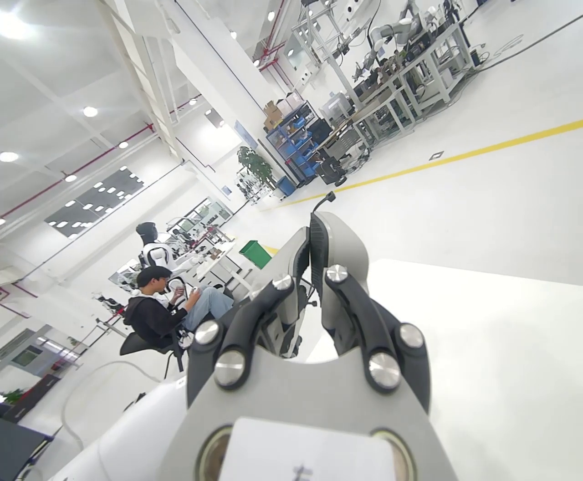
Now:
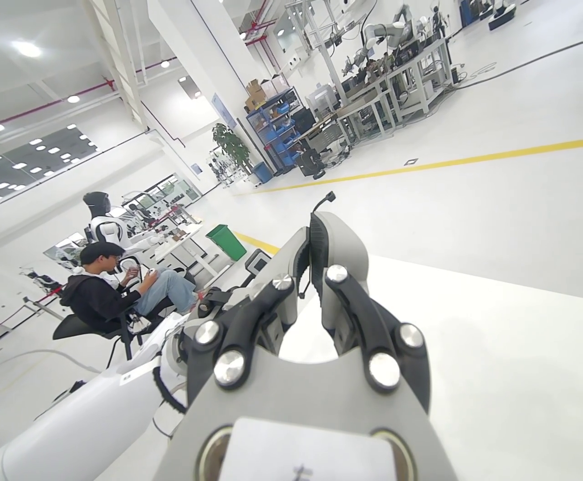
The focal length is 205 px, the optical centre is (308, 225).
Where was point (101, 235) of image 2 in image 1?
[152, 260]
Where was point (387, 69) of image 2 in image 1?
[399, 66]
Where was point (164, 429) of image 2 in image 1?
hidden
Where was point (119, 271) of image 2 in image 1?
[168, 291]
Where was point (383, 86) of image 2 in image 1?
[397, 84]
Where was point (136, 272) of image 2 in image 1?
[182, 291]
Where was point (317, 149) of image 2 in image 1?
[336, 156]
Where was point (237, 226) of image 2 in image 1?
[266, 240]
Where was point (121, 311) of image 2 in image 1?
[172, 328]
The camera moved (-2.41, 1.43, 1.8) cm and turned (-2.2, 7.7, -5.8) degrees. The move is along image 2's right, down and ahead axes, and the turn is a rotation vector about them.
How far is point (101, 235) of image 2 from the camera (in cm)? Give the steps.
In image 1: (152, 260)
Lens distortion: small
With the camera's turn undone = (152, 260) rotated by (2.2, -7.7, 5.8) degrees = (101, 236)
Shift in y = 236 − 235 = 1 px, too small to triangulate
Estimated depth ≈ 193.2 cm
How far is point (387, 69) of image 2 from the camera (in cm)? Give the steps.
In image 1: (399, 66)
Lens distortion: small
With the camera's turn undone = (399, 66) rotated by (2.2, -7.7, 5.8) degrees = (385, 71)
Shift in x = 385 − 387 = -2 px, too small to triangulate
Estimated depth ≈ 327.3 cm
